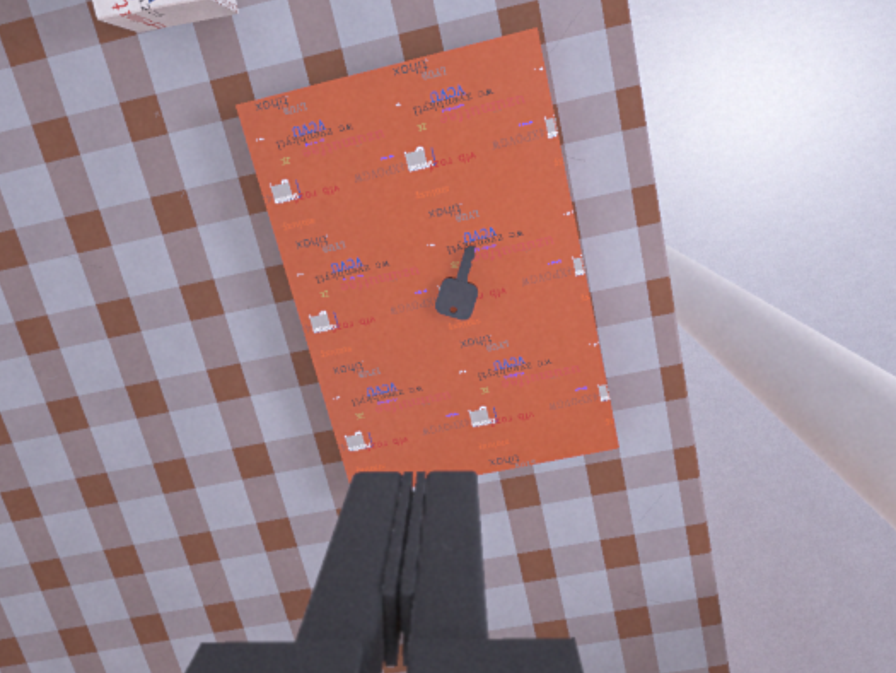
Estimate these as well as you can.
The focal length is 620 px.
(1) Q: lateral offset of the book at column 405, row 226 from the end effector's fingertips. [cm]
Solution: 1.9 centimetres to the left.
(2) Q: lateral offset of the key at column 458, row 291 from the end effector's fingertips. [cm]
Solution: 0.9 centimetres to the right.
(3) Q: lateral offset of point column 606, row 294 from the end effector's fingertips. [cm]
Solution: 9.3 centimetres to the right.
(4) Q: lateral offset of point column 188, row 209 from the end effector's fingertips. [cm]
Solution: 14.2 centimetres to the left.
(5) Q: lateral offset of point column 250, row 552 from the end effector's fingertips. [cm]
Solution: 12.4 centimetres to the left.
